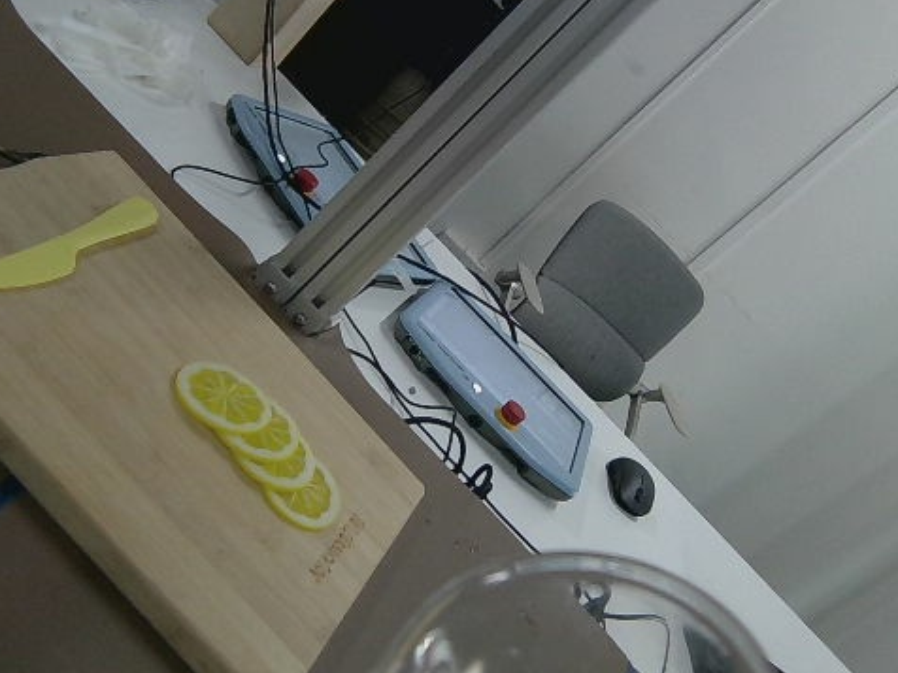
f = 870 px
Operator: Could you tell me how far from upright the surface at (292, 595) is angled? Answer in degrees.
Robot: 89
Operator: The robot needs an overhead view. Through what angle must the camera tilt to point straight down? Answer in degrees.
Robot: 66
